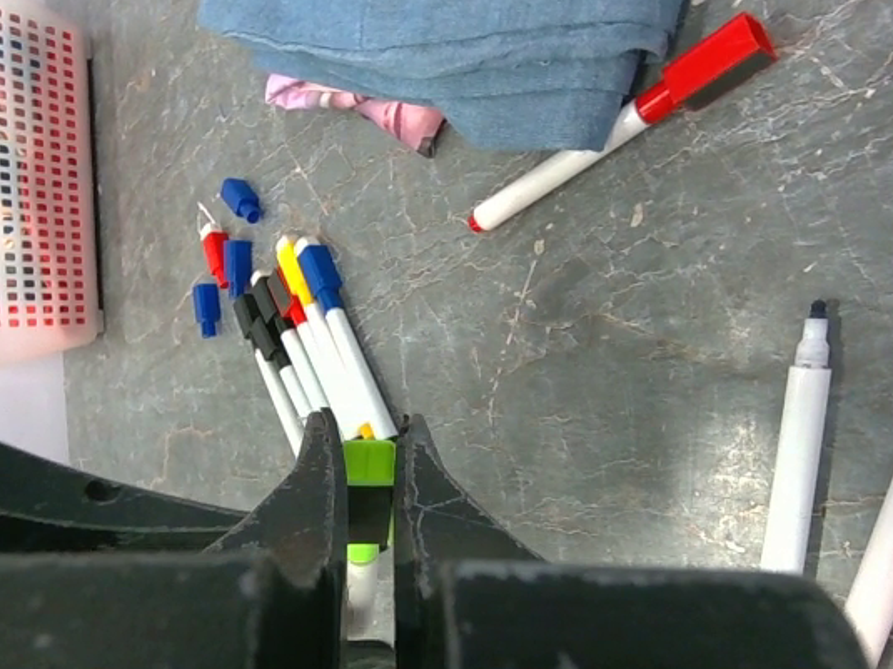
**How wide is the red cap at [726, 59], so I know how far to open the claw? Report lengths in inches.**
About 0.6 in

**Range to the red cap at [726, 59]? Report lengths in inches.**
About 6.4 in

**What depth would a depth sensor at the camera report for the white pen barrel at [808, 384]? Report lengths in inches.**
About 6.3 in

